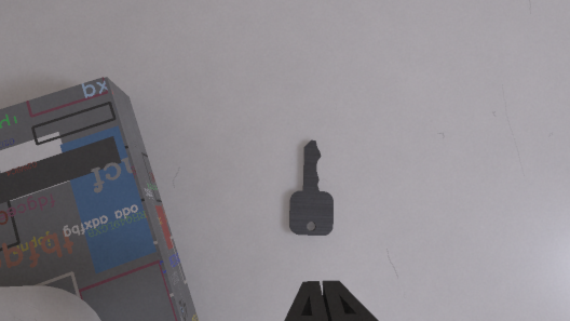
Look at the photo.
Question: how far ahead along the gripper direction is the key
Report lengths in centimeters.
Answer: 7 cm

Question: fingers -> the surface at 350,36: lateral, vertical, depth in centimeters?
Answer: Right by 2 cm, up by 7 cm, forward by 10 cm

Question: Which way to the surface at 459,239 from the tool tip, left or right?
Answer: Right

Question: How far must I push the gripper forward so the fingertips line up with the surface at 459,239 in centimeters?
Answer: 7 cm

